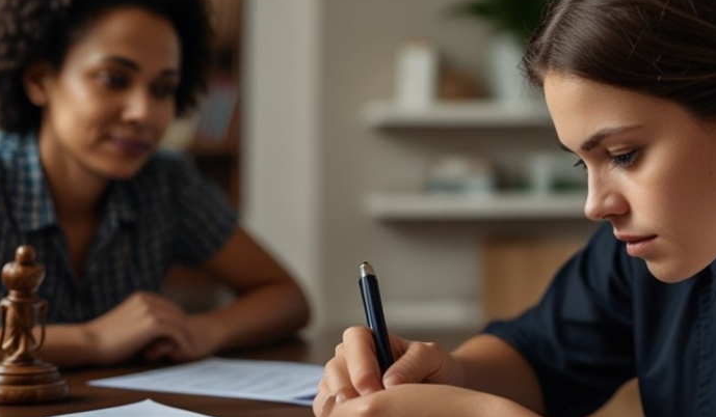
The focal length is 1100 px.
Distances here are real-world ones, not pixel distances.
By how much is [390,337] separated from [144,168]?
97 cm

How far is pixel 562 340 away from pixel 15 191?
902 mm

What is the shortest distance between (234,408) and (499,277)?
2.93 metres

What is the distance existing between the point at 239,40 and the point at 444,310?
1.25 metres

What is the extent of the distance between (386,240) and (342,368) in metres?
3.07

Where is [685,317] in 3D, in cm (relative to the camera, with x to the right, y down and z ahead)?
(33, 11, 113)

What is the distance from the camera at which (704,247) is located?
939 millimetres

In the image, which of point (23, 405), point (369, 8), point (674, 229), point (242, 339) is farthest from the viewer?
point (369, 8)

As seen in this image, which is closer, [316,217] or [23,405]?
[23,405]

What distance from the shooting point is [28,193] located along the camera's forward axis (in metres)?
1.73

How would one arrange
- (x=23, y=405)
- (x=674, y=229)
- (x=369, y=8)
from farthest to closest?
(x=369, y=8)
(x=23, y=405)
(x=674, y=229)

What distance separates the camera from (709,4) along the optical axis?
905 mm

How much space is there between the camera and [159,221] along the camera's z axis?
6.19ft

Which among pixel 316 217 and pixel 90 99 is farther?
pixel 316 217

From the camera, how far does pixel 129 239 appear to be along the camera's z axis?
1.86 metres

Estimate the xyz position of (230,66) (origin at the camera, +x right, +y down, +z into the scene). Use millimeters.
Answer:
(-483, -536, 4164)

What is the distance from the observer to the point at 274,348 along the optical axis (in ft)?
5.40

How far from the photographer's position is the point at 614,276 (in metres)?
1.26

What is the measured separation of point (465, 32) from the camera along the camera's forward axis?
4.06 m

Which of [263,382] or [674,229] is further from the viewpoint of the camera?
[263,382]

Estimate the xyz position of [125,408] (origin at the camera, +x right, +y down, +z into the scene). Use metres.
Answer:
(-0.24, 0.20, 1.13)

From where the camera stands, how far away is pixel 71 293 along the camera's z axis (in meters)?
1.79

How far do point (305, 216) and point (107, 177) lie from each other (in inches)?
90.2
